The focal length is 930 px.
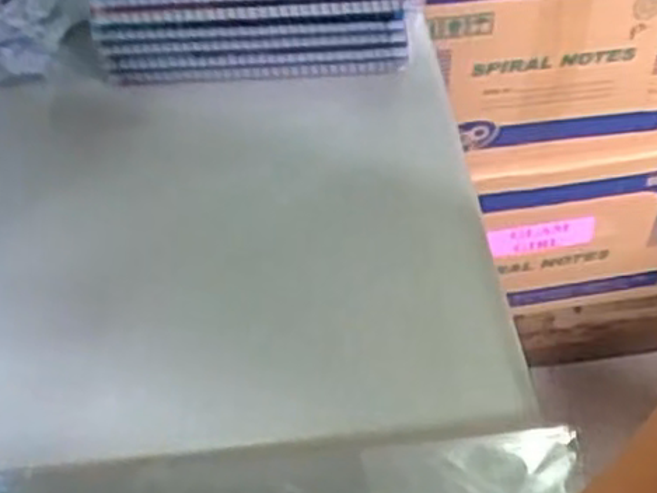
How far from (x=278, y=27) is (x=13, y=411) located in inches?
10.67

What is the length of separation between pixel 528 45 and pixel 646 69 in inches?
5.30

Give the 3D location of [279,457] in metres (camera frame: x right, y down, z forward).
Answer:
(-0.023, 0.101, 0.458)

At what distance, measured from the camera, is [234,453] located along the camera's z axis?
1.516ft

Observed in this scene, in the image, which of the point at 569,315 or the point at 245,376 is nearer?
the point at 245,376

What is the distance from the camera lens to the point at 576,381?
1366 mm

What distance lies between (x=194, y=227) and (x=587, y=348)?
939 mm

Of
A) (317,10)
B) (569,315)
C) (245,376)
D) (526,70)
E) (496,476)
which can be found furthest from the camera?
(569,315)

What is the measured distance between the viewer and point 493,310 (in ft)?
1.635

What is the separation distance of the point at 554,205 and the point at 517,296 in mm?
184

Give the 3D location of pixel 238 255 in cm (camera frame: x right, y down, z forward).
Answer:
(-5.1, 0.5, 54.0)

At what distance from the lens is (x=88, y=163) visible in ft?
1.918

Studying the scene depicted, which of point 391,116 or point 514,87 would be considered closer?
point 391,116

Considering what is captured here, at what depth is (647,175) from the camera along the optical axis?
1047 mm

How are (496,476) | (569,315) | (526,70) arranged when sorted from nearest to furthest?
(496,476) < (526,70) < (569,315)

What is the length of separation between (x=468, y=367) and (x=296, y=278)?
0.370 feet

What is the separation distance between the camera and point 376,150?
0.581m

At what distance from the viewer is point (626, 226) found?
1.119 meters

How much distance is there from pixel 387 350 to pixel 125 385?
13.6 cm

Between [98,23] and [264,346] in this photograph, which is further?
[98,23]

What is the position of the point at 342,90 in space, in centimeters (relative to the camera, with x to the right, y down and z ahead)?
(0.9, -10.3, 61.7)

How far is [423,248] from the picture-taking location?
1.743 ft

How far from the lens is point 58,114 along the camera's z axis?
61.7cm
